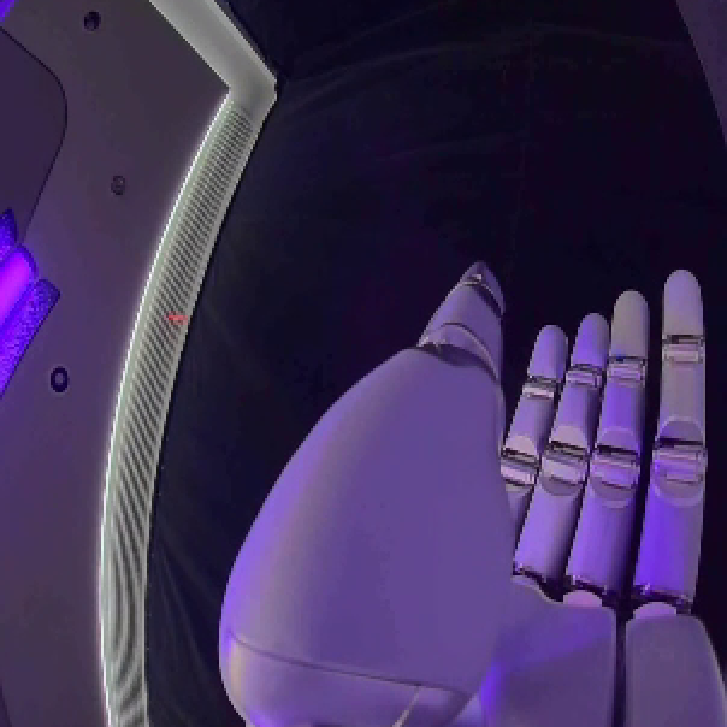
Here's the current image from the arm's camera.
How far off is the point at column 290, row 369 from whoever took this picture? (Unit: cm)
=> 81.3 centimeters
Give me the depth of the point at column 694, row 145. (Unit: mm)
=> 402 millimeters
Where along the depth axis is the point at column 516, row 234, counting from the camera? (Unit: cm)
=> 59.0 centimeters
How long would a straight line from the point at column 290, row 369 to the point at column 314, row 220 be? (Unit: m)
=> 0.369 meters
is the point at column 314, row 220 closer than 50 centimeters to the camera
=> no
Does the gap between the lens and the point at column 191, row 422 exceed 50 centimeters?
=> yes
